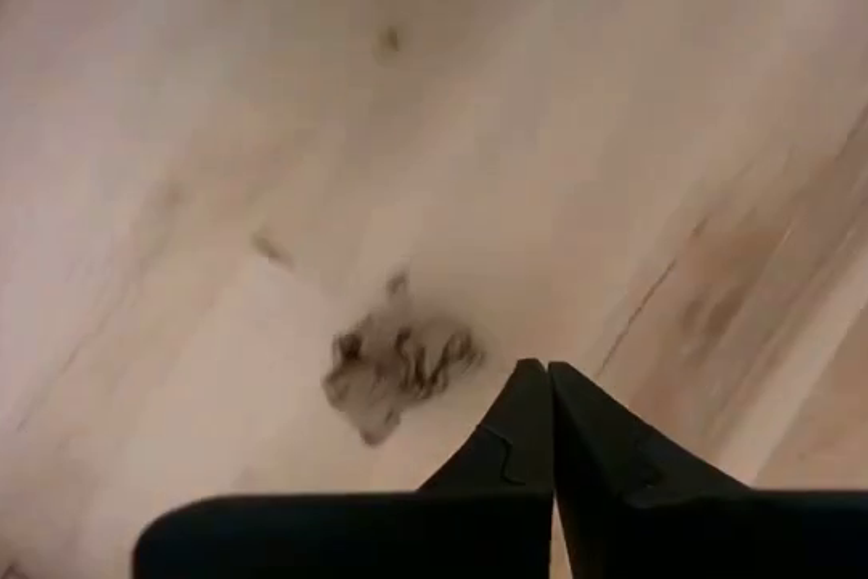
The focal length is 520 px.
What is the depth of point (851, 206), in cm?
21.2
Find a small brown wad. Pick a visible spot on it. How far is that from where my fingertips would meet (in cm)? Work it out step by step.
Where the fingertips would meet: pixel (552, 385), depth ≈ 11.0 cm
Small brown wad: pixel (401, 367), depth ≈ 20.7 cm
Ahead = object depth - fingertip depth = 20.7 - 11.0 = 9.7 cm
Right of the fingertips ≈ -5.1 cm
Down from the fingertips ≈ 1.0 cm
Distance = sqrt(ahead^2 + right^2 + down^2) = sqrt(9.7^2 + (-5.1)^2 + 1.0^2) = 11.0 cm
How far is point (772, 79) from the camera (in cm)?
20.9
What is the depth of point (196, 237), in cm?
20.2
